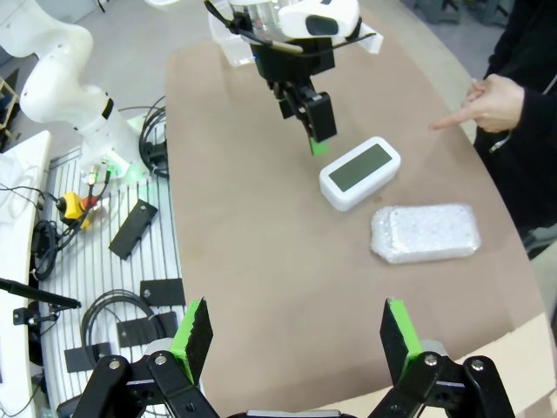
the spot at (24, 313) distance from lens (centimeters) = 60
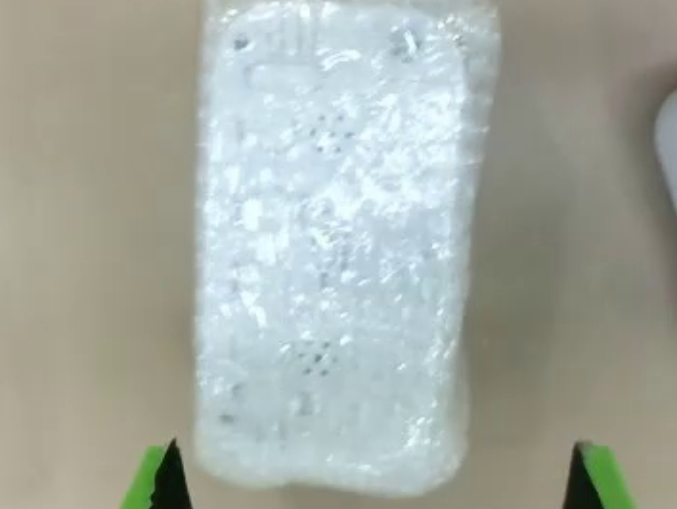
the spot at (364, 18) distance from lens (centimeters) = 18
